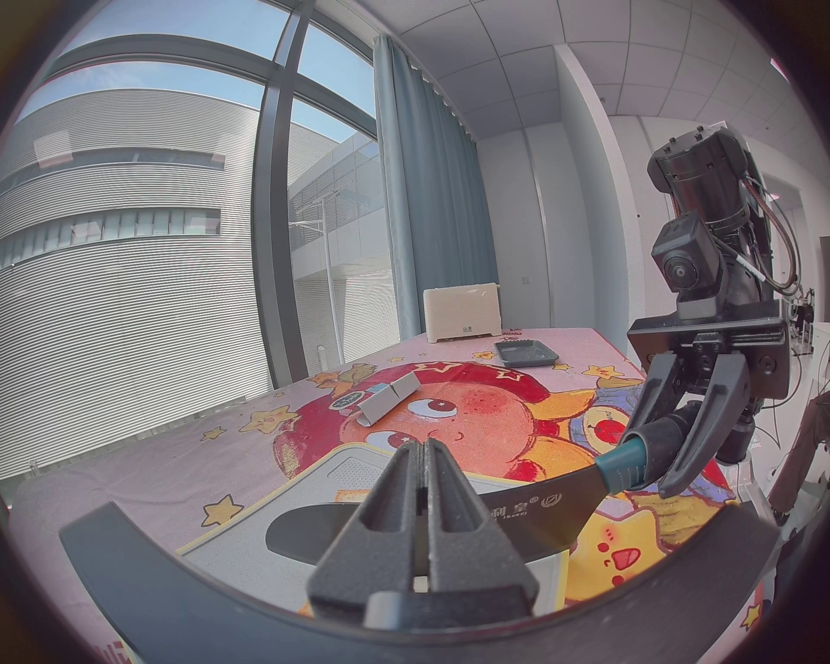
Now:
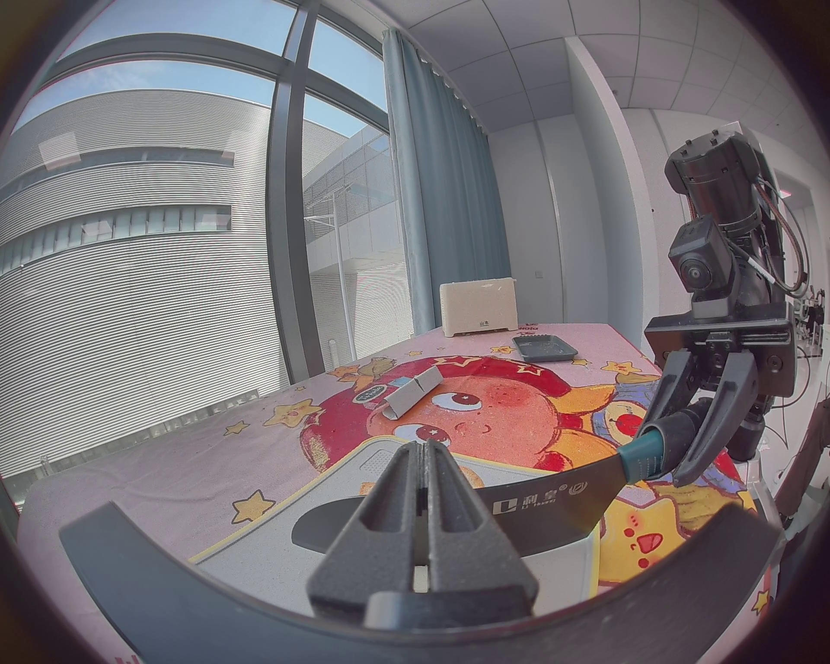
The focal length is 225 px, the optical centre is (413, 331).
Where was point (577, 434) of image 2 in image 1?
[553, 441]
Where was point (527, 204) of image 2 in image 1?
[514, 210]
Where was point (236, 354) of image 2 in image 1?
[219, 359]
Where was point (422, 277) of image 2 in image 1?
[408, 283]
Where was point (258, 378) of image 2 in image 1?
[241, 384]
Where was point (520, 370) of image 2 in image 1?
[500, 375]
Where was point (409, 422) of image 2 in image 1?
[382, 429]
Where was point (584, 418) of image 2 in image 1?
[561, 424]
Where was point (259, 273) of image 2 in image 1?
[244, 278]
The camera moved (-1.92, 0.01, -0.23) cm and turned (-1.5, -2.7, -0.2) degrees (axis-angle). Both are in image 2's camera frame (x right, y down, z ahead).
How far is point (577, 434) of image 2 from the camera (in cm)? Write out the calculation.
Same point in image 1: (553, 441)
Lens distortion: too large to triangulate
Depth ≈ 17.3 cm
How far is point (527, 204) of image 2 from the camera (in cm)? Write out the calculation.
Same point in image 1: (514, 210)
Lens distortion: too large to triangulate
Depth ≈ 255.9 cm
